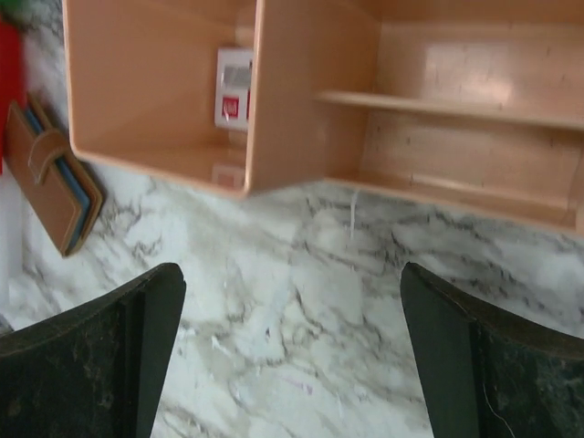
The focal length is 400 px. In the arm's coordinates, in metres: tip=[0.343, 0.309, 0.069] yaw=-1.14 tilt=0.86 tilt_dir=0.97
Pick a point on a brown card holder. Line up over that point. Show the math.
Brown card holder: at (32, 151)
Where the gripper would land: (349, 245)
Error right in the picture ≈ -0.235 m
Error up in the picture ≈ 0.049 m
Picture right, in the arm's axes = (cos(yaw), sin(yaw)) = (cos(-1.14), sin(-1.14)) = (0.418, -0.909)
Picture up, in the arm's axes = (-sin(yaw), cos(yaw)) = (0.909, 0.418)
Move = error right * picture right + error up * picture up = -0.235 * (0.418, -0.909) + 0.049 * (0.909, 0.418) = (-0.054, 0.234) m
New position = tip + move = (0.343, 0.309) + (-0.054, 0.234) = (0.289, 0.543) m
Distance to move = sqrt((-0.054)^2 + 0.234^2) = 0.240 m
Lined up already (within 0.02 m)? 0.240 >= 0.02, so no
